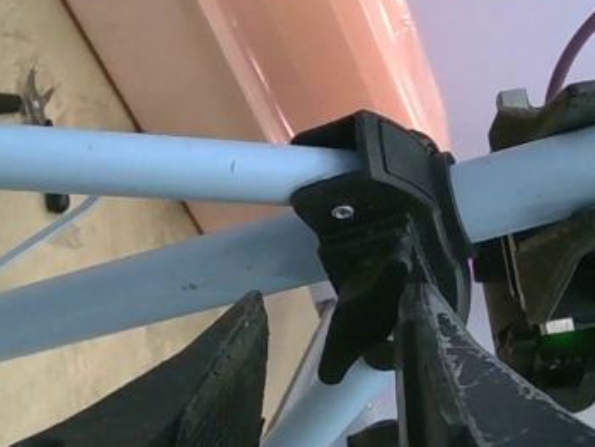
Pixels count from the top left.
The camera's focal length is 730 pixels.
Query: What distance separates point (173, 294) from the camera?
Result: 186 millimeters
Query: Distance of point (350, 74) from the lens?
Result: 530 millimeters
Query: Camera distance of point (157, 371)?
Result: 105 millimeters
Query: How far back from the lens is point (196, 268)?
Result: 184 millimeters
Query: If I drew a straight line from point (82, 166) to point (157, 371), how long would it be?
Result: 57 millimeters
Query: Need the closer of point (26, 226) and point (82, 166) to the camera.
Result: point (82, 166)
Query: distance from camera to point (147, 87)?
Result: 563 millimeters
Query: How far is point (26, 226) to point (350, 74)?
Result: 239 millimeters
